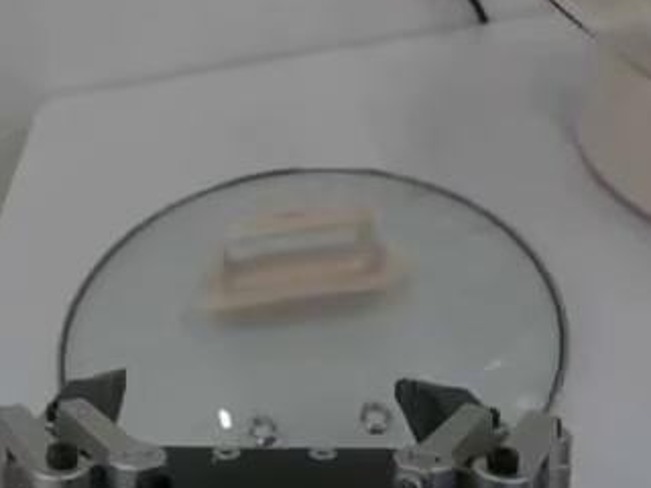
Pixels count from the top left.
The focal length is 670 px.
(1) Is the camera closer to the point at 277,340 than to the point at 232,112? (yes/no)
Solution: yes
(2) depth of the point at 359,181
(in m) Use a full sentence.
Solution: From the lens, the point at 359,181 is about 0.484 metres away.
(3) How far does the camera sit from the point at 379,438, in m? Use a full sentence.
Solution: In this image, the depth of the point at 379,438 is roughly 0.325 metres.
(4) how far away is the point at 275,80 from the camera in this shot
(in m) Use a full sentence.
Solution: The camera's distance to the point at 275,80 comes out to 0.630 metres.
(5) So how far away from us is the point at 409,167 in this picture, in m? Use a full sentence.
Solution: The estimated depth of the point at 409,167 from the camera is 0.505 metres.
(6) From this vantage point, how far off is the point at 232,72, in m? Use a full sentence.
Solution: Seen from the camera, the point at 232,72 lies at a depth of 0.649 metres.
